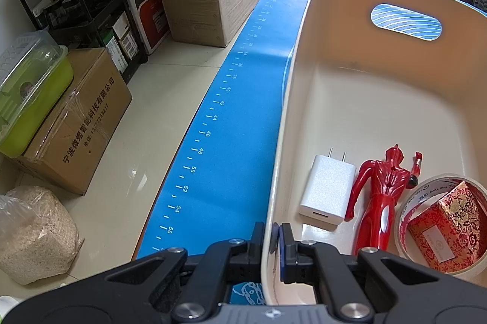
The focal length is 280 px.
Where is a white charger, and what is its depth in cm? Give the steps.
Location: (324, 202)
Edge pixels: (319, 220), (338, 160)
Span in pixels = √((338 - 319)² + (220 - 160)²) = 63 px
Physical span ≈ 5.0 cm
Depth = focal length × physical span / span in pixels = 280 × 5.0 / 63 = 22.2 cm
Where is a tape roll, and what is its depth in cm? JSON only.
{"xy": [439, 185], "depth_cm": 19.3}
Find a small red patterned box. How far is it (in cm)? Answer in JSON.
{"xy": [452, 232], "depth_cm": 16.7}
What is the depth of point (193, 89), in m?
0.89
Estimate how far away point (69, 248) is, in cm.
58.3
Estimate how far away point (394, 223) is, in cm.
19.9
